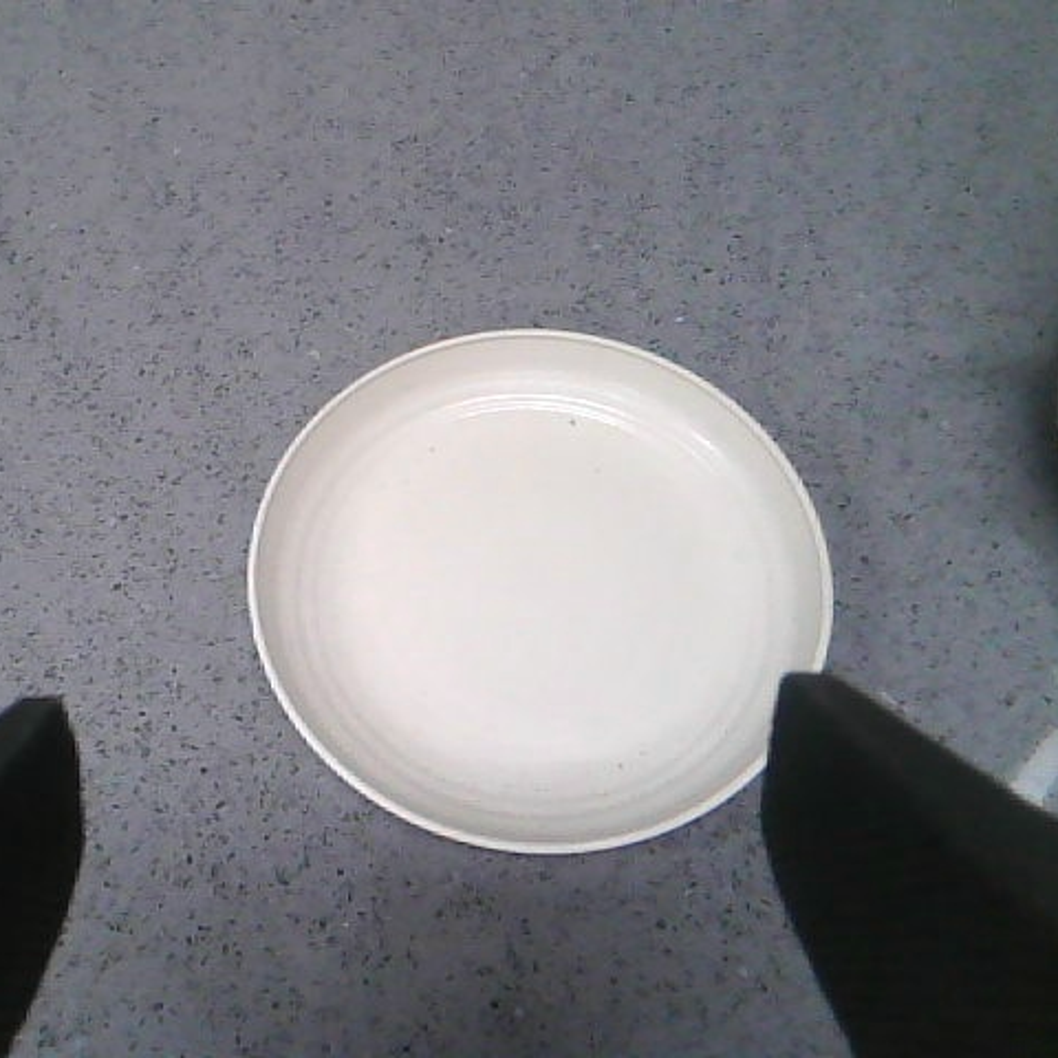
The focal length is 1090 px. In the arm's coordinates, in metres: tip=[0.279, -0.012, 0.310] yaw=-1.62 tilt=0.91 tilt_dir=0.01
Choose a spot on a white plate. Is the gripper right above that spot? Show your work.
White plate: pixel (541, 583)
Where the gripper would land: (456, 992)
Gap right in the image ≈ 0.034 m
Gap up in the image ≈ 0.132 m
Image right, in the arm's axes = (cos(yaw), sin(yaw)) = (cos(-1.62), sin(-1.62)) = (-0.049, -0.999)
Image up, in the arm's axes = (-sin(yaw), cos(yaw)) = (0.999, -0.049)
Move = gap right · image right + gap up · image up = 0.034 · (-0.049, -0.999) + 0.132 · (0.999, -0.049) = (0.130, -0.040) m
New position = tip + move = (0.279, -0.012) + (0.130, -0.040) = (0.409, -0.052) m
Distance to move = √(0.130² + (-0.040)²) = 0.136 m
Lined up (within 0.02 m)? 0.136 ≥ 0.02, so no
